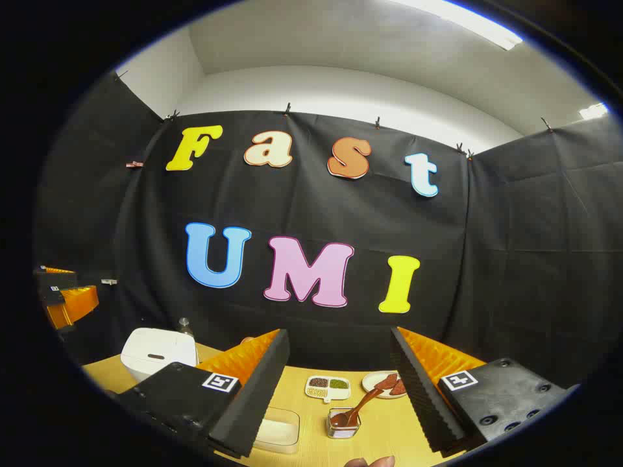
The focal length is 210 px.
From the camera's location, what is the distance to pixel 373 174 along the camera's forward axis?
944mm

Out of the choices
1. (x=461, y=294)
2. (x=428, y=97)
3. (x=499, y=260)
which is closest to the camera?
(x=499, y=260)

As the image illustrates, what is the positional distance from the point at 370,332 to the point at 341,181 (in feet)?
2.585

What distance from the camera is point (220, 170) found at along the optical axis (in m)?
0.919

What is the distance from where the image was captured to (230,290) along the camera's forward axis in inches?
33.20

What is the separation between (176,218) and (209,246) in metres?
0.247

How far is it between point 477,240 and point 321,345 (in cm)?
96.3

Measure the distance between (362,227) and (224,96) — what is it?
1.205 metres

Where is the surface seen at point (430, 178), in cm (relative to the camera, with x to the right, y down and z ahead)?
(62.9, -34.3, 95.6)

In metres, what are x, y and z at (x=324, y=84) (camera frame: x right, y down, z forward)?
(0.042, -1.204, 1.124)

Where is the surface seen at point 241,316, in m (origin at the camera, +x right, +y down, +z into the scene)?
(-0.321, 0.413, 0.827)

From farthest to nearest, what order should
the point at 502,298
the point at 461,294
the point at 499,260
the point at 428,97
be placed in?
the point at 428,97 > the point at 461,294 > the point at 499,260 > the point at 502,298

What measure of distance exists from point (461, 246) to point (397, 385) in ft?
2.688

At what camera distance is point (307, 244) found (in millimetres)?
872

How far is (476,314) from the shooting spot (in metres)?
0.672

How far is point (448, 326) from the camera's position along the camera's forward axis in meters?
0.792

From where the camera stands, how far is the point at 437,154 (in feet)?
3.298

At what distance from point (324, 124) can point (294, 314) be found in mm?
1082

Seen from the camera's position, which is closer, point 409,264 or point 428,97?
point 409,264

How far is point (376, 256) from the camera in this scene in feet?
2.823

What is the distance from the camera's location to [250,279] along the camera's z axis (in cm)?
85.2

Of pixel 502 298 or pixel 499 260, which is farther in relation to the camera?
pixel 499 260

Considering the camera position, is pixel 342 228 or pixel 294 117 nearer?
pixel 342 228
